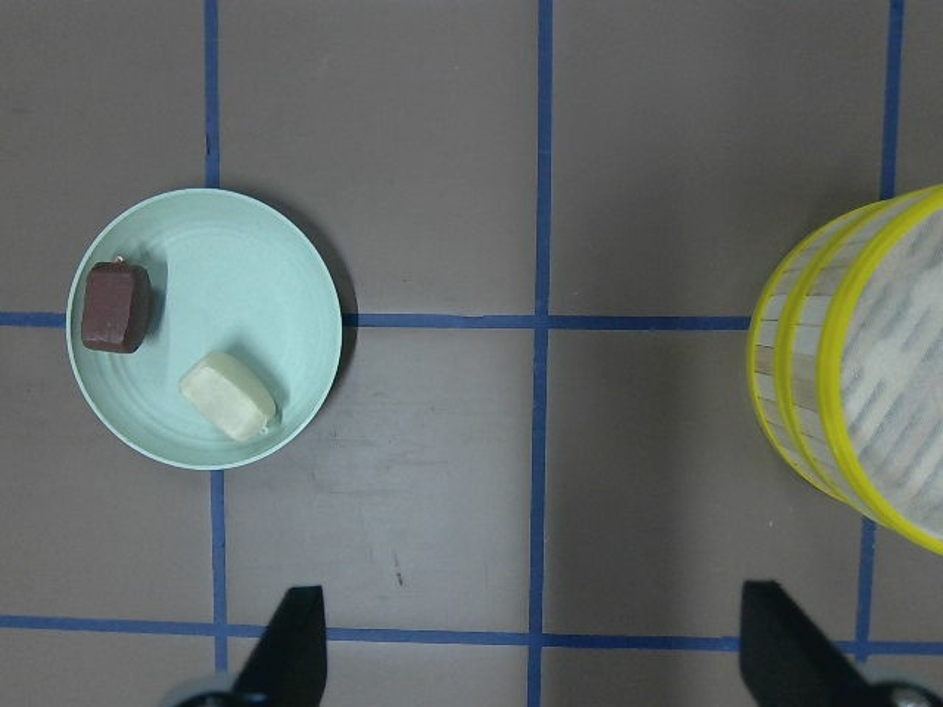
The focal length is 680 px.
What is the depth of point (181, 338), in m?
0.505
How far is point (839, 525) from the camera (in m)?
0.493
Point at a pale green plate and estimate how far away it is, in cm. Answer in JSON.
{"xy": [243, 287], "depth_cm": 50.1}
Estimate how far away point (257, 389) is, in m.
0.476
